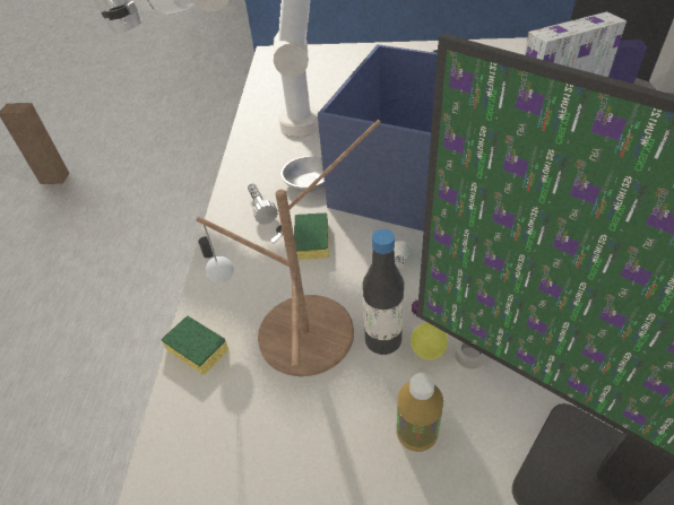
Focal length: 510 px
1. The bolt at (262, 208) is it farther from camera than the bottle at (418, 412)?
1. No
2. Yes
2
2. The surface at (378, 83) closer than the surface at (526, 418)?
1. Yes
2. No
2
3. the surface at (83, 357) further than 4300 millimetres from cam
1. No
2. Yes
1
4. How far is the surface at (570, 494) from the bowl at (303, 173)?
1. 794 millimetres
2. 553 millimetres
1
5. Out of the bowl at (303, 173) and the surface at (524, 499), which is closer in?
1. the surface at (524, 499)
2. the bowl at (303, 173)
1
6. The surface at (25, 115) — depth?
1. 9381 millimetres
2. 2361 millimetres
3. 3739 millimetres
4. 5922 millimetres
2
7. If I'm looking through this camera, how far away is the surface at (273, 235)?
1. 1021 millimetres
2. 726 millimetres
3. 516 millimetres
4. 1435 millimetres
1
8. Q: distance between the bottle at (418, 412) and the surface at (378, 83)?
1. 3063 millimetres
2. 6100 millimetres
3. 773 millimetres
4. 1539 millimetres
3
